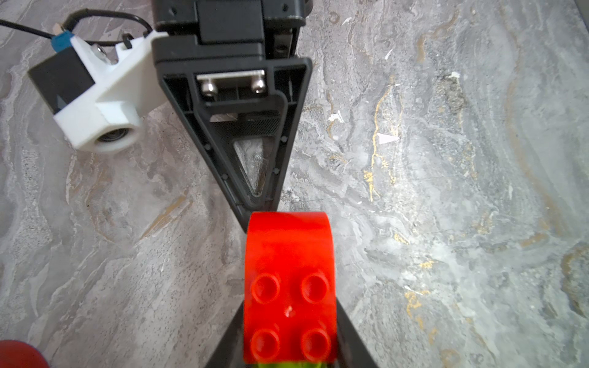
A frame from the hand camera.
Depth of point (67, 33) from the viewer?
Roughly 115 mm from the viewpoint.
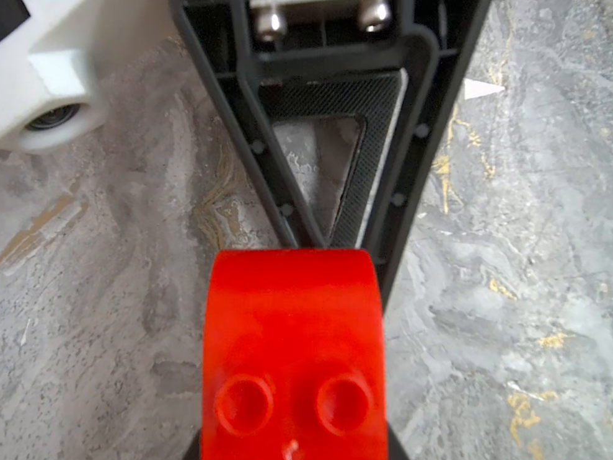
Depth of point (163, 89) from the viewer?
Roughly 182 mm from the viewpoint.
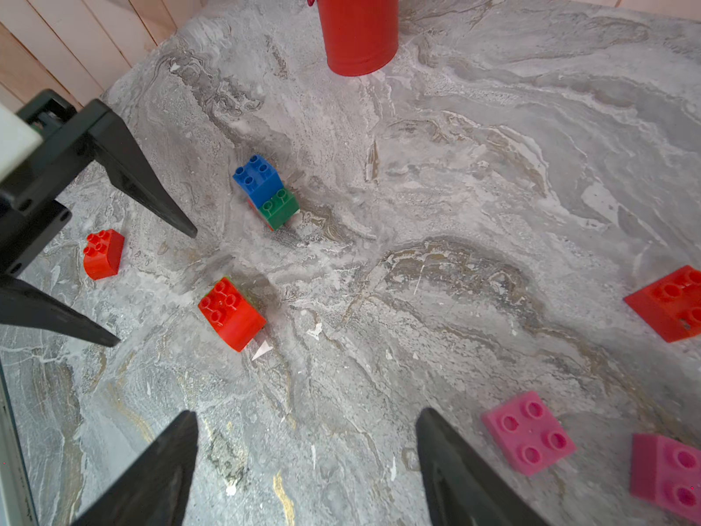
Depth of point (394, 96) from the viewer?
Roughly 352 mm from the viewpoint.
